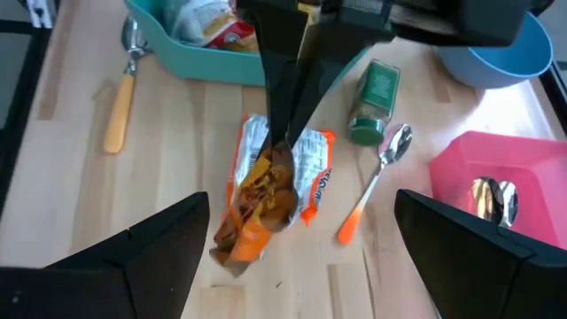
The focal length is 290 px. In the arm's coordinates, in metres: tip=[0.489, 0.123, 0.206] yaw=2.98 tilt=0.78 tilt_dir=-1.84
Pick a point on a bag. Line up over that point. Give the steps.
Bag: at (259, 199)
Where the gripper would land: (271, 255)
Error right in the image ≈ -0.018 m
Error up in the image ≈ 0.013 m
Image right, in the arm's axes = (cos(yaw), sin(yaw)) = (cos(2.98), sin(2.98)) = (-0.987, 0.161)
Image up, in the arm's axes = (-sin(yaw), cos(yaw)) = (-0.161, -0.987)
Move = error right × image right + error up × image up = -0.018 × (-0.987, 0.161) + 0.013 × (-0.161, -0.987) = (0.016, -0.016) m
Goal = tip + move = (0.489, 0.123) + (0.016, -0.016) = (0.505, 0.107) m
Distance to move = √(0.016² + (-0.016)²) = 0.023 m
Lined up to begin with (within 0.02 m)? 0.023 ≥ 0.02, so no
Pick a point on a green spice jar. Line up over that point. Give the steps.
Green spice jar: at (372, 98)
Where the gripper would land: (271, 255)
Error right in the image ≈ 0.116 m
Error up in the image ≈ 0.176 m
Image right, in the arm's axes = (cos(yaw), sin(yaw)) = (cos(2.98), sin(2.98)) = (-0.987, 0.161)
Image up, in the arm's axes = (-sin(yaw), cos(yaw)) = (-0.161, -0.987)
Move = error right × image right + error up × image up = 0.116 × (-0.987, 0.161) + 0.176 × (-0.161, -0.987) = (-0.143, -0.155) m
Goal = tip + move = (0.489, 0.123) + (-0.143, -0.155) = (0.346, -0.032) m
Distance to move = √((-0.143)² + (-0.155)²) = 0.211 m
Lined up to begin with (within 0.02 m)? 0.211 ≥ 0.02, so no
